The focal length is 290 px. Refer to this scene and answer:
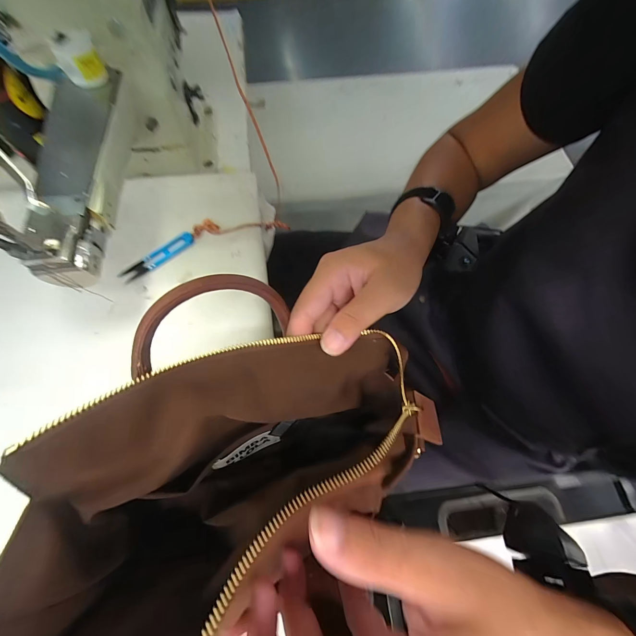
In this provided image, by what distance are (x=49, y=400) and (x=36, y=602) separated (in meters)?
0.24

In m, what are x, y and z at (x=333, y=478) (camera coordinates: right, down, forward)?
(0.009, 0.088, 0.160)

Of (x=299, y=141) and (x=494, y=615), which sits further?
(x=299, y=141)

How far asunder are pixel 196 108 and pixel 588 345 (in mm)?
563

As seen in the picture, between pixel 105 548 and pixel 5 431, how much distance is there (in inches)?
8.75

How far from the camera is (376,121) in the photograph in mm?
885

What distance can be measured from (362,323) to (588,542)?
727mm

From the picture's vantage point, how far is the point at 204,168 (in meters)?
0.46

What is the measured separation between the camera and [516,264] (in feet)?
0.93

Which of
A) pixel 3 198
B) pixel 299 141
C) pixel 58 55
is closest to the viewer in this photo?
pixel 58 55

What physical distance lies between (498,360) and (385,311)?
21.9 cm

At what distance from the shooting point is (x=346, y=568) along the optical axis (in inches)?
4.77

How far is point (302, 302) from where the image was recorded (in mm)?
218

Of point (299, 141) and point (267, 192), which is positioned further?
point (299, 141)

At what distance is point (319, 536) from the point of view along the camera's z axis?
0.12 meters

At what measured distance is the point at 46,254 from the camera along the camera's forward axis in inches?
8.73

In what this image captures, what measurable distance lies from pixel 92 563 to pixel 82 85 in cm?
41.4

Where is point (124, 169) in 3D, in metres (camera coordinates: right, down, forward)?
(-0.274, -0.210, 0.412)

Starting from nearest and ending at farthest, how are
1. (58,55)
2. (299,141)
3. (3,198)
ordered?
(58,55)
(3,198)
(299,141)

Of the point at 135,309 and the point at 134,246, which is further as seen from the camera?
the point at 134,246

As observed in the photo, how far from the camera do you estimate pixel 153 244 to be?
1.347 ft

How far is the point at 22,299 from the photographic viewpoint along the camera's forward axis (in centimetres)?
34.1

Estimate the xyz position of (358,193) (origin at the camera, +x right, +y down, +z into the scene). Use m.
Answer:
(0.105, -0.321, 0.752)
